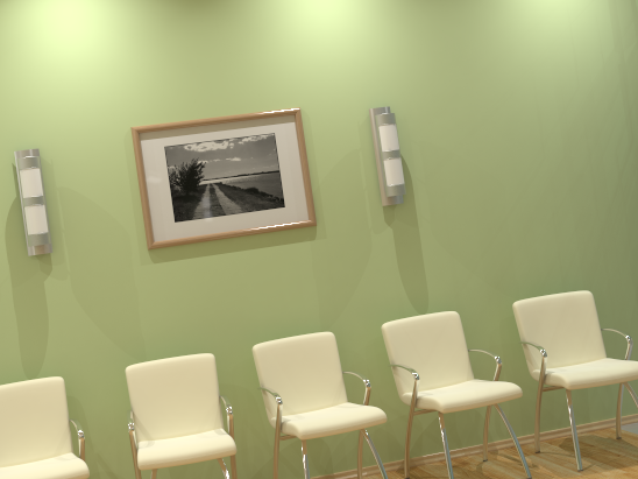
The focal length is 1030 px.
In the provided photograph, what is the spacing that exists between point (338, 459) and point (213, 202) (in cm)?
166

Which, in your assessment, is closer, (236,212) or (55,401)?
(55,401)

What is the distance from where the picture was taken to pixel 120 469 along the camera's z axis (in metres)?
5.71

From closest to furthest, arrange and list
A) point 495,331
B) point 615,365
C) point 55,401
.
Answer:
point 55,401 → point 615,365 → point 495,331

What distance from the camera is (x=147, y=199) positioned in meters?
5.76

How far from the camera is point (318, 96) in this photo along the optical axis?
19.9 feet

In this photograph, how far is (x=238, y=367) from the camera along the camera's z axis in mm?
5910

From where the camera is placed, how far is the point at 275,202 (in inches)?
236

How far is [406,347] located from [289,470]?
0.97 m

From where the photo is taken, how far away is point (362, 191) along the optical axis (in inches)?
241

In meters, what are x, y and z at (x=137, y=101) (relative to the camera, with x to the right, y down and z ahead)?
(-1.03, -0.78, 5.77)

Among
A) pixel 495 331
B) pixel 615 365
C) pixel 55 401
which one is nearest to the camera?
pixel 55 401

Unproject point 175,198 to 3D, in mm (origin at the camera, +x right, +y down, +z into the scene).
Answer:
(-817, -231, 5817)

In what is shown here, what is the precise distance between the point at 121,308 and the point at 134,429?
0.80 meters

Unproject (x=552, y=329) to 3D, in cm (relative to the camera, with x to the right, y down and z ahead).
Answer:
(136, 52, 619)

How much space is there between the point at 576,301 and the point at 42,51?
3422mm

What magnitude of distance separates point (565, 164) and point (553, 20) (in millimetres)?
900

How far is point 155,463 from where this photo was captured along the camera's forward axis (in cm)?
501

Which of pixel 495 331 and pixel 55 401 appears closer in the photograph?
pixel 55 401

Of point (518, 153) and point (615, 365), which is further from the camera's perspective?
point (518, 153)

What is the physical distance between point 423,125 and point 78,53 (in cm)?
208

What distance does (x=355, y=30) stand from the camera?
6.14 meters

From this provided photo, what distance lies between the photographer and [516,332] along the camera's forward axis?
21.0 feet
